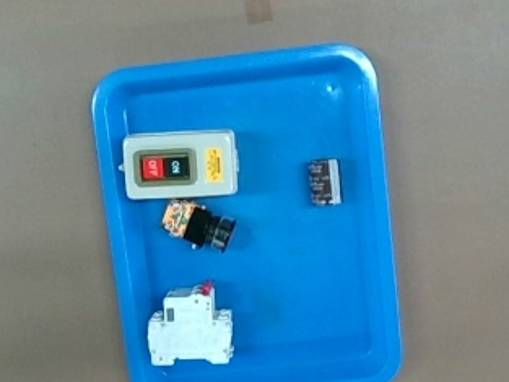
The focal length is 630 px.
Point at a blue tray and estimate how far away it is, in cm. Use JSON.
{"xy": [304, 273], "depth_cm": 62.0}
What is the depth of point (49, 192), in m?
0.62
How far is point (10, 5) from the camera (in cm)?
59.4
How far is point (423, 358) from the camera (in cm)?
63.1
